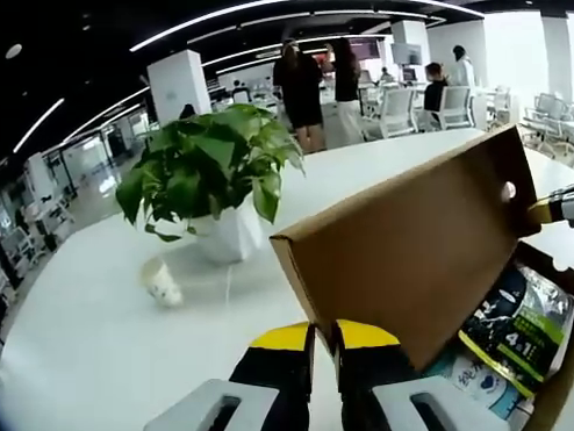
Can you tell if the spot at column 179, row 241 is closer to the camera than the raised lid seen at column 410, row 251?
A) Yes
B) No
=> B) No
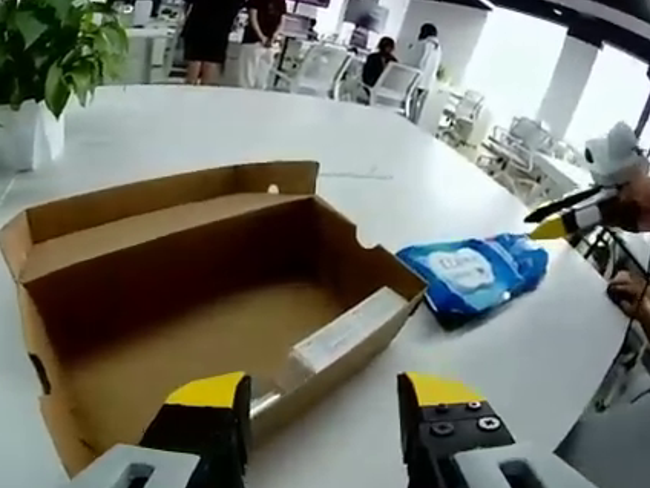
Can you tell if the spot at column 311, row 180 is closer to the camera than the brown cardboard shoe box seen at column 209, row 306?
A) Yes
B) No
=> B) No
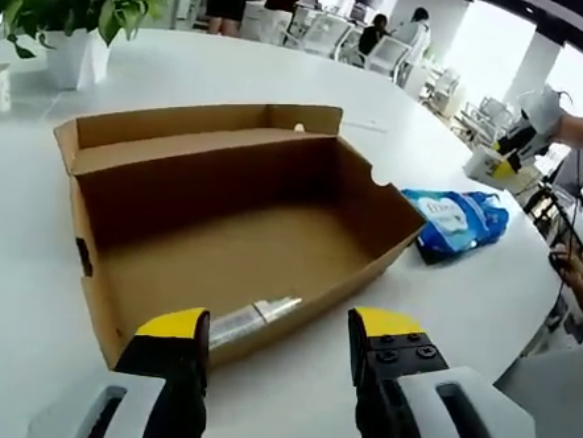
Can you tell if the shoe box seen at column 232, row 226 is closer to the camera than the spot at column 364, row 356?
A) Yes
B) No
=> B) No
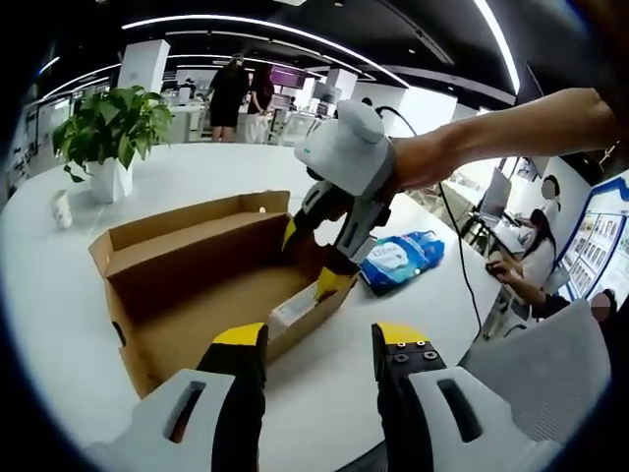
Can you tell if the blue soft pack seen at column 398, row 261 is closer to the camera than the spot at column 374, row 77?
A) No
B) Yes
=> B) Yes
